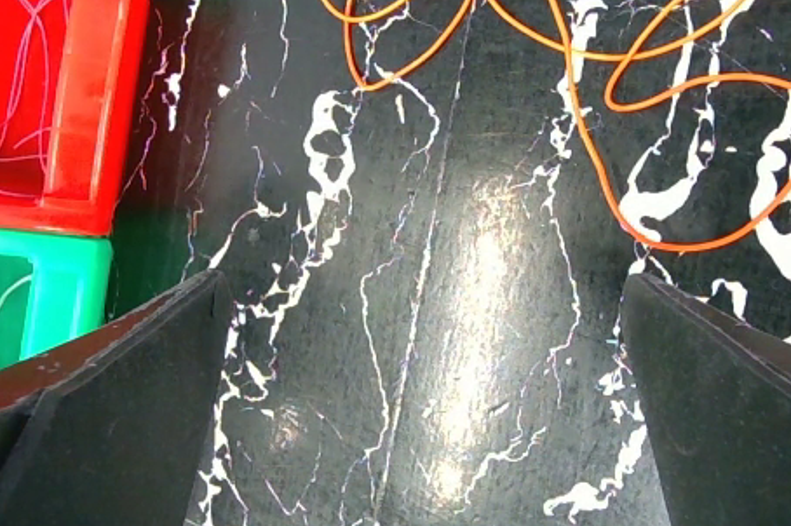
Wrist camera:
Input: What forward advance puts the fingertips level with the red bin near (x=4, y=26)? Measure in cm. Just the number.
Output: 22.8
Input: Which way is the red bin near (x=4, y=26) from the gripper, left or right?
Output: left
